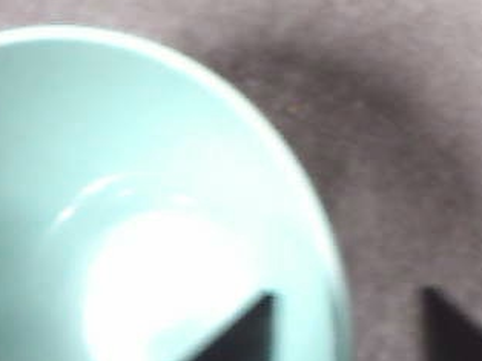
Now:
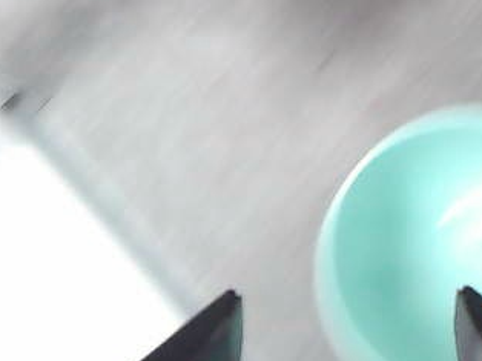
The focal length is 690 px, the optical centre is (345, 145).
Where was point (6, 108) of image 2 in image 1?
out of view
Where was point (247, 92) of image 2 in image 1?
out of view
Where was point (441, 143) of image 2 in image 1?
[7, 94]
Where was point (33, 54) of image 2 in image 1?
out of view
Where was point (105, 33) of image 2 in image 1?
out of view
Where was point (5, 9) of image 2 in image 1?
out of view
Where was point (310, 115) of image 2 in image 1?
out of view
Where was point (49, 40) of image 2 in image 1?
out of view
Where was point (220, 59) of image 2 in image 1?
out of view
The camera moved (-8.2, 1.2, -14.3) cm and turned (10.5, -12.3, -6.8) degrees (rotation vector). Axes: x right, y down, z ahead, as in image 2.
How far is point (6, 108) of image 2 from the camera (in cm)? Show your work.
Match in image 1: out of view, so can't triangulate
Estimated depth ≈ 49.3 cm
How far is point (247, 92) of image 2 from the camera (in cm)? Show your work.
Match in image 1: out of view, so can't triangulate
Estimated depth ≈ 40.9 cm
